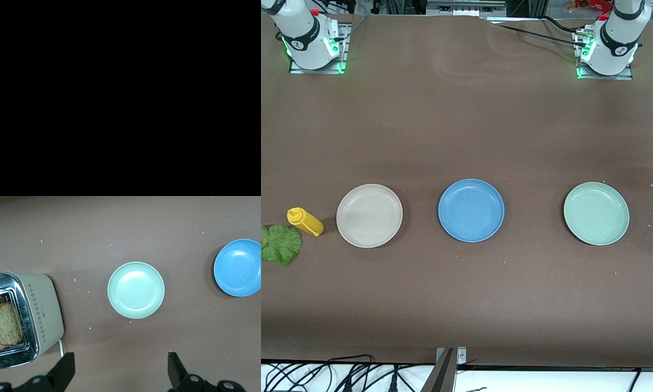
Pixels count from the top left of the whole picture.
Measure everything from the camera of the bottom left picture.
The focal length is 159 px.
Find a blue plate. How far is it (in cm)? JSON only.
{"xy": [238, 267], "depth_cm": 55.9}
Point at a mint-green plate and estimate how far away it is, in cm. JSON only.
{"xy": [135, 290], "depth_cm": 57.0}
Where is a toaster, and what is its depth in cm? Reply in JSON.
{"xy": [42, 306], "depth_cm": 46.1}
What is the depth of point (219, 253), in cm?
54.1
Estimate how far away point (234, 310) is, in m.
0.585
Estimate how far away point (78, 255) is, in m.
0.561
